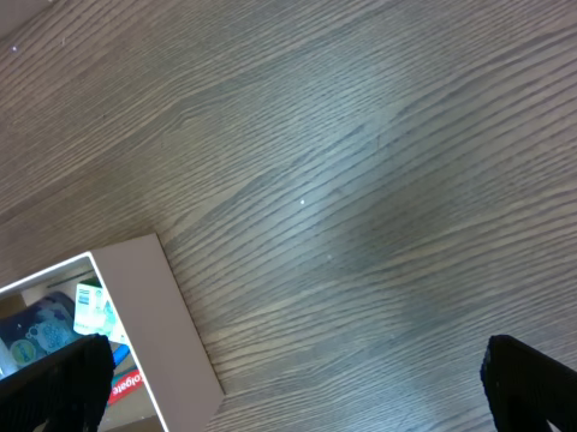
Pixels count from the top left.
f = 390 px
### If I'm looking through this camera, how far away is the point at <452, 45>?
Around 33.3 centimeters

### Which has the larger depth value, the point at <503, 174> or the point at <244, 295>?
The point at <244, 295>

### Estimate the distance that separates the point at <244, 295> and the point at <366, 167>.
Around 17.3 centimeters

### The point at <329, 379> — depth?
Around 38.4 centimeters

### Now find how far the point at <452, 45> is from the point at <59, 177>.
Around 41.1 centimeters

### I'd like the distance from the camera to the point at <452, 132>.
Around 34.0 centimeters

### Based on this photo, what's the distance between the point at <503, 174> and the point at <329, 379>?
Around 25.1 centimeters

